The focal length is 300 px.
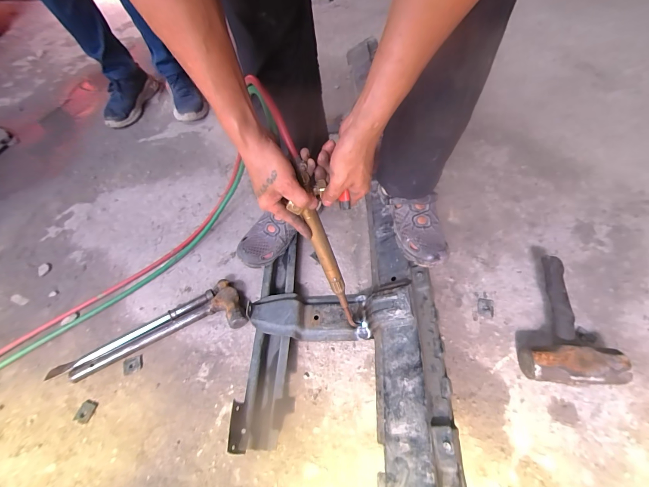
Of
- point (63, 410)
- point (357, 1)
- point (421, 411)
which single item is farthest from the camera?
point (357, 1)

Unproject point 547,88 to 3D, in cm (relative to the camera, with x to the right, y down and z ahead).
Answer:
(74.7, -52.0, 101.5)

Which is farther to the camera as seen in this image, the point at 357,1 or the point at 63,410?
the point at 357,1

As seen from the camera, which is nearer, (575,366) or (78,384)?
(575,366)

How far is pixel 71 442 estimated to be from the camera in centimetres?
56.8

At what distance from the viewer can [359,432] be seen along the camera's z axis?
21.51 inches

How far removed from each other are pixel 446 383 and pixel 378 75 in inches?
18.06

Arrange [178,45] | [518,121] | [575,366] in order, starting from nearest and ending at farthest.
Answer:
1. [178,45]
2. [575,366]
3. [518,121]

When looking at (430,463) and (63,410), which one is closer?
(430,463)

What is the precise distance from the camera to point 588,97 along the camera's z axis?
0.995m

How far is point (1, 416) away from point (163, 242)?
0.452m

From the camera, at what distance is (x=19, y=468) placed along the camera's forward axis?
0.550 metres

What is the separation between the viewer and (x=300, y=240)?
758mm

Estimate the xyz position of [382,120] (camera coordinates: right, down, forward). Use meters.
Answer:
(0.067, -0.141, 0.346)

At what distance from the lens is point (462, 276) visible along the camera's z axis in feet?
2.266

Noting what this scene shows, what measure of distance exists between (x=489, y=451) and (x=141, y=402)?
643 mm

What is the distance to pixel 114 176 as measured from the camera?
94.7cm

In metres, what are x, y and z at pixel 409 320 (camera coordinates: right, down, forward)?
(0.156, 0.141, 0.555)

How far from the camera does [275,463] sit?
1.736 feet

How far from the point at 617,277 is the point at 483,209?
307 mm

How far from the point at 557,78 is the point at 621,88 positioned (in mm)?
200

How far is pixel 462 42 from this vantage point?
0.354 metres

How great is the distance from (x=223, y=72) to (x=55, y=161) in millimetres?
1094
